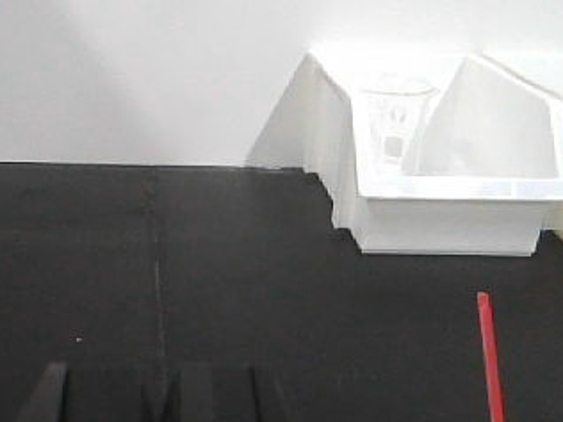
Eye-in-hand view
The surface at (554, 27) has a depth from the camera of 84.7 centimeters.
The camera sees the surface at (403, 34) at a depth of 82.6 centimeters.
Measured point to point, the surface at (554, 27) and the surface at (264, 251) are 38.1 centimeters apart.
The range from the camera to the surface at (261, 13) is 79.6 centimeters.
